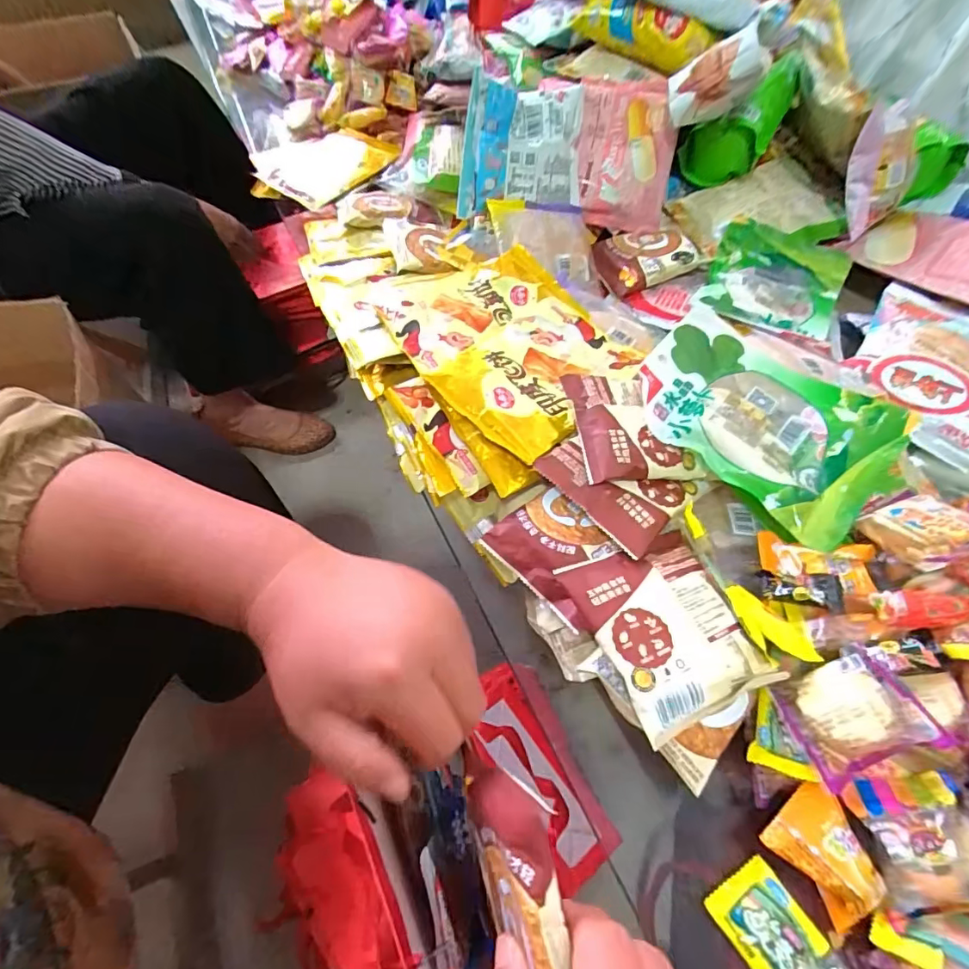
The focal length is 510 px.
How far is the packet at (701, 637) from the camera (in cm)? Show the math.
Endpoints: (652, 560), (731, 701)
Physical size ≈ 9.2 cm
Size in the image = √((731 − 652)² + (701 − 560)²) = 162 px
Depth = focal length × physical size / size in the image = 510 × 9.2 / 162 = 29.0 cm
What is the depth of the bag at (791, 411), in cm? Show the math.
Endpoints: (674, 325), (891, 490)
Physical size ≈ 18.7 cm
Size in the image = √((891 − 674)² + (490 − 325)²) = 273 px
Depth = focal length × physical size / size in the image = 510 × 18.7 / 273 = 34.9 cm
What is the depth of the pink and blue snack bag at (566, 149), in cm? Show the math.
Endpoints: (463, 147), (675, 147)
Physical size ≈ 21.0 cm
Size in the image = 675 − 463 = 212 px
Depth = focal length × physical size / size in the image = 510 × 21.0 / 212 = 50.5 cm
